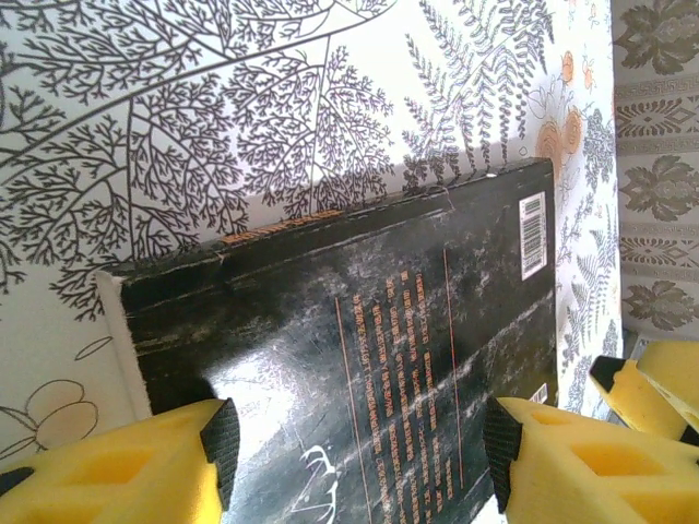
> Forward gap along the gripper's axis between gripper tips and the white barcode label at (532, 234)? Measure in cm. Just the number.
12.1
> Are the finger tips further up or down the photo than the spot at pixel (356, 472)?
Up
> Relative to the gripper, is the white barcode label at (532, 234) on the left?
No
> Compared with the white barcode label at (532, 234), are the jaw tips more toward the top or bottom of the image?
Bottom
